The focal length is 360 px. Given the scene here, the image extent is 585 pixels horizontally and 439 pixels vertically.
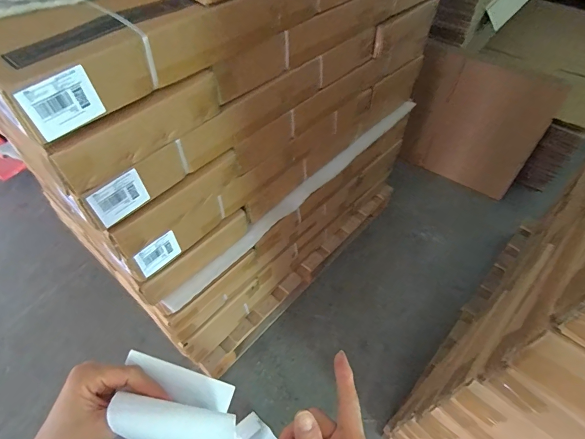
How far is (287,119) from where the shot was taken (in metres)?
0.961

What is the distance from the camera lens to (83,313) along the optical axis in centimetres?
152.9

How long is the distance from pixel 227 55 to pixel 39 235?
1.788 meters

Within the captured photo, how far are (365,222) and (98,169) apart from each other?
1407 mm

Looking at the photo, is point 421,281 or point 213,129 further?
point 421,281

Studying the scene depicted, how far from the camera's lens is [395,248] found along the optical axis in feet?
5.813

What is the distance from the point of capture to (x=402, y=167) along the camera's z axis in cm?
205.1

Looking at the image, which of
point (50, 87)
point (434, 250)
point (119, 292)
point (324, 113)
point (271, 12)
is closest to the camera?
point (50, 87)

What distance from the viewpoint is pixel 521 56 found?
2.010 m

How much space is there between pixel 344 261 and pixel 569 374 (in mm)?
1317

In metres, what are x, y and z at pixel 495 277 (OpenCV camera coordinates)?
(0.898, 0.256, 1.598)

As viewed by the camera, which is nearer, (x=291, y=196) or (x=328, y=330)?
(x=291, y=196)

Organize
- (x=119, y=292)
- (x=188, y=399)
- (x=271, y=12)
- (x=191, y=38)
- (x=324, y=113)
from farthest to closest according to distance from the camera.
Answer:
(x=119, y=292) > (x=324, y=113) > (x=271, y=12) > (x=191, y=38) > (x=188, y=399)

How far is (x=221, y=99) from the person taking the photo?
788 mm

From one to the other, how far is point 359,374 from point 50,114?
1.305m

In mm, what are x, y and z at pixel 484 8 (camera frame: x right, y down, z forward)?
(905, -991, 1699)

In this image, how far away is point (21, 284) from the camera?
1.742 m

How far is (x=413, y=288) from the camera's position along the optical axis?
1.623 metres

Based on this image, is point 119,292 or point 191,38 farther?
point 119,292

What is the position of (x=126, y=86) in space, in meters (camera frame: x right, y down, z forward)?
(-0.278, -0.223, 0.605)

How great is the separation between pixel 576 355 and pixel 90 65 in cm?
72.8

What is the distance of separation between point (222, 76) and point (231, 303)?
775 millimetres

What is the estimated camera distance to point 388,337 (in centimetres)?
149.4
